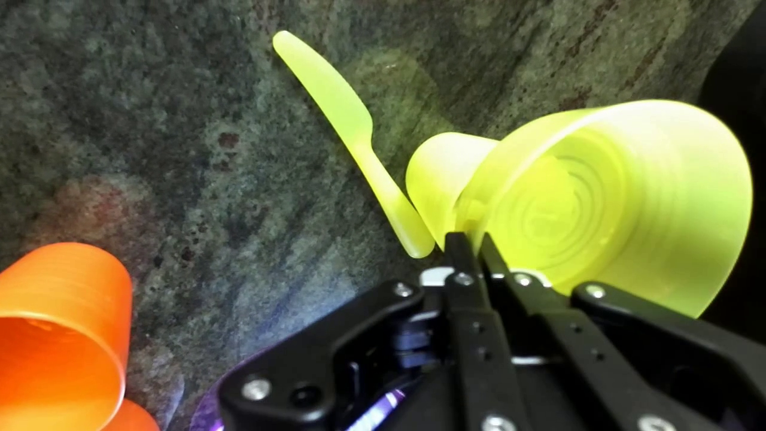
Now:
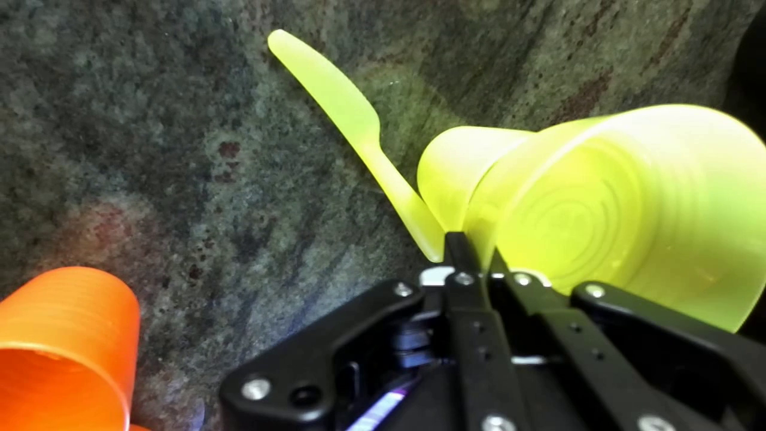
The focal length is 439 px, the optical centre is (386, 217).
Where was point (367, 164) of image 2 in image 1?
[358, 163]
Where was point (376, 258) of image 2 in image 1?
[360, 251]
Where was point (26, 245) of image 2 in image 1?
[25, 219]
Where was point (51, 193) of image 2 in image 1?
[53, 171]
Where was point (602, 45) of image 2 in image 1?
[583, 66]
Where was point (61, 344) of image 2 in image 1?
[67, 315]
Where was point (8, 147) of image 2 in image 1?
[14, 124]
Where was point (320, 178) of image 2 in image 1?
[313, 172]
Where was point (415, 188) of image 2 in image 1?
[402, 187]
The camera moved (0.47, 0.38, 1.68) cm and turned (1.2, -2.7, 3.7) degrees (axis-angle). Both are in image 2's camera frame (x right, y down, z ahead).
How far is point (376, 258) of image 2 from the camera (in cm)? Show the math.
Same point in image 1: (360, 251)
Lens distortion: small
Corrected for the turn = (360, 251) rotated by (-1.2, 2.7, -3.7) degrees = (383, 261)
Shift in x = 383 - 376 = 7 px, too small to triangulate
Depth by eye ≈ 28.7 cm
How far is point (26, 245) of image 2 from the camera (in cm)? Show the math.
Same point in image 1: (25, 219)
Lens distortion: small
Corrected for the turn = (25, 219) rotated by (-1.2, 2.7, -3.7) degrees = (59, 250)
Shift in x = 59 - 26 = 33 px
Pixels from centre = 59 - 386 = -327 px
Depth = (focal length * move right - pixels from centre * move ahead) / shift = (439 * 0.47 - (-327) * 1.68) / 33 = (206.33 - (-549.36)) / 33 = 755.69 / 33 = 22.9 cm
